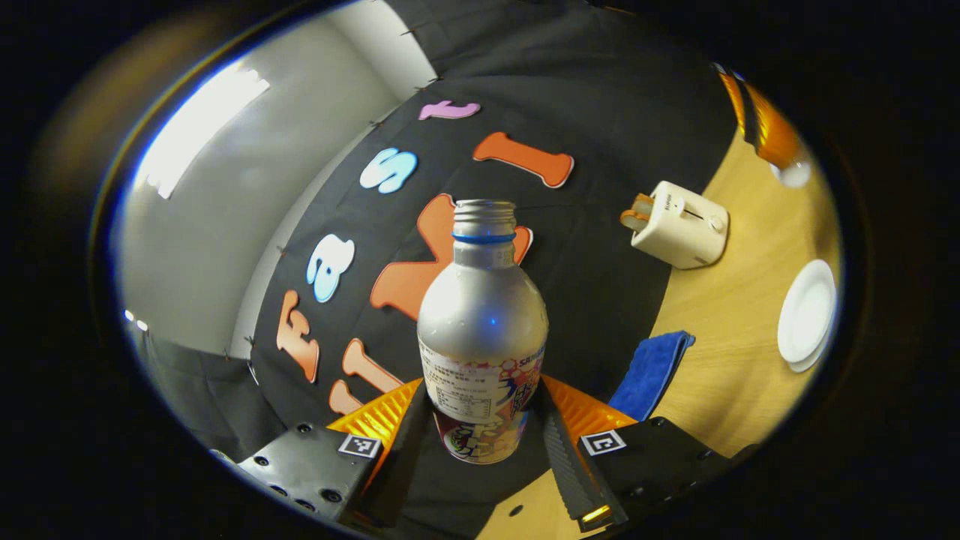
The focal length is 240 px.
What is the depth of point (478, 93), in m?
0.651
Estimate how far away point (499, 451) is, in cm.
11.6
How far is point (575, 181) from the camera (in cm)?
52.7
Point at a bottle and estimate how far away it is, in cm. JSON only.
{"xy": [481, 323], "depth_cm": 8.6}
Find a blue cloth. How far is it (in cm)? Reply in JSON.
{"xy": [658, 355], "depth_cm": 36.9}
